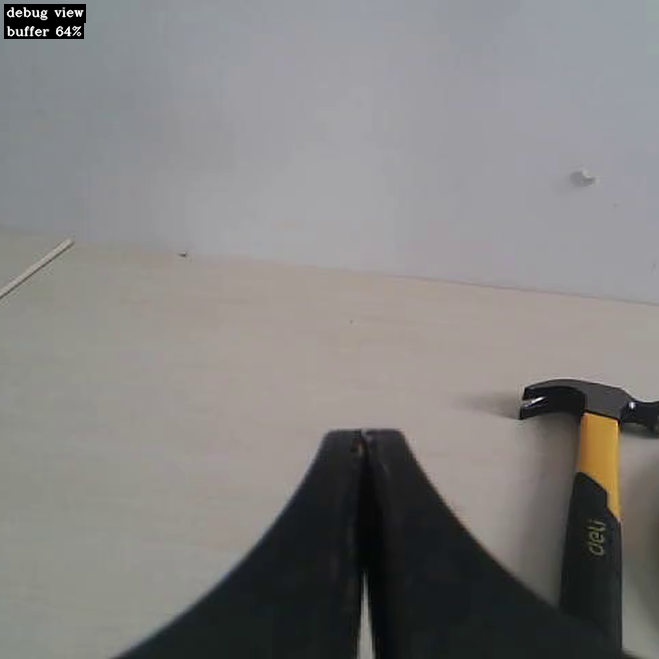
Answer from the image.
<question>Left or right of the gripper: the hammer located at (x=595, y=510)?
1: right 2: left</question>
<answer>1</answer>
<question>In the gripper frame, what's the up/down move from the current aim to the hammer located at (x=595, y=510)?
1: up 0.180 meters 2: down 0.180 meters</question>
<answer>2</answer>
